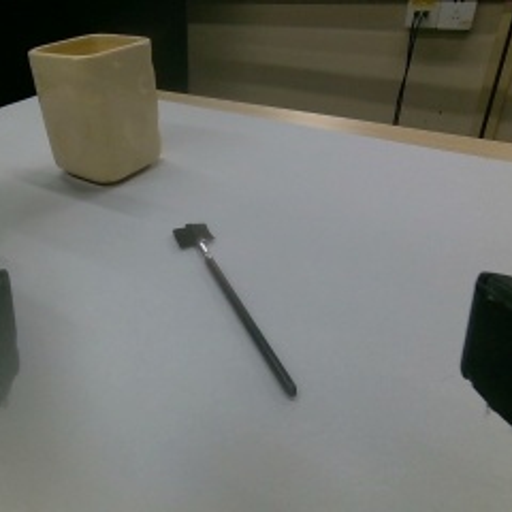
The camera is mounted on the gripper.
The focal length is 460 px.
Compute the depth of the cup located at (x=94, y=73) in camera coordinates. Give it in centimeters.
35.5
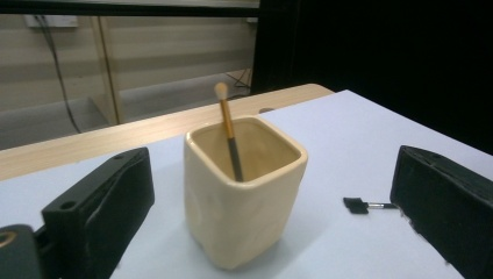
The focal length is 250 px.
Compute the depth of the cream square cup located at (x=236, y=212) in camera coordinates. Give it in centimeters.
17.5
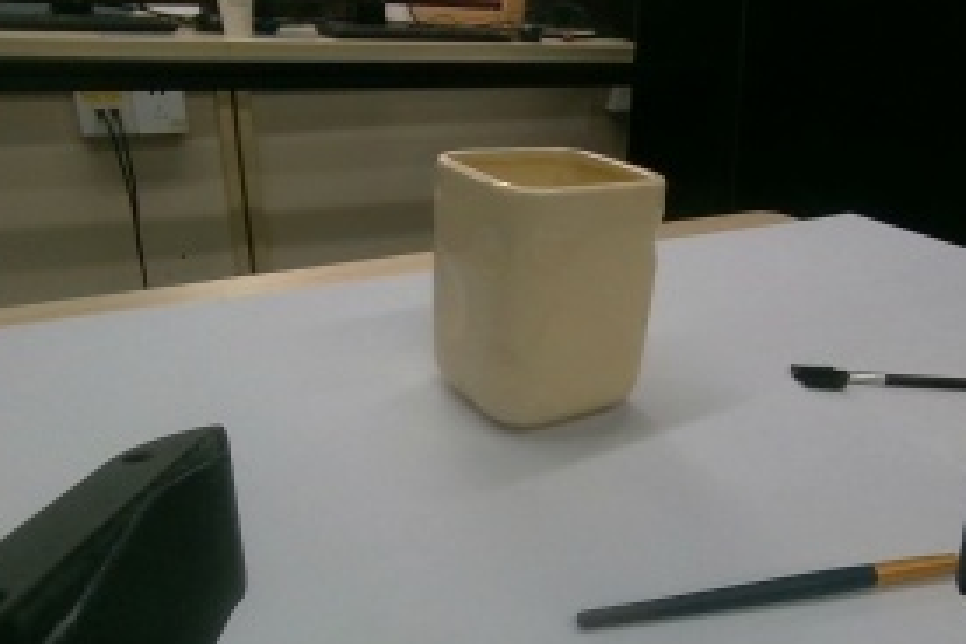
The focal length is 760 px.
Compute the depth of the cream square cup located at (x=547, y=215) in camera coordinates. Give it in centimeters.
29.2
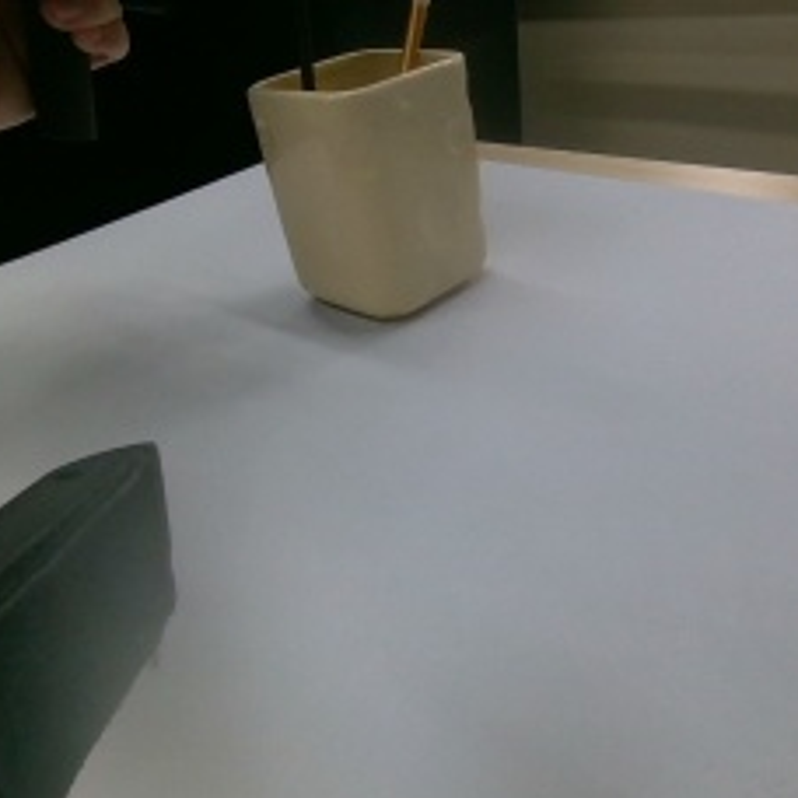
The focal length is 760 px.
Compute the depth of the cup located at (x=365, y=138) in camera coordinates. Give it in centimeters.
32.2
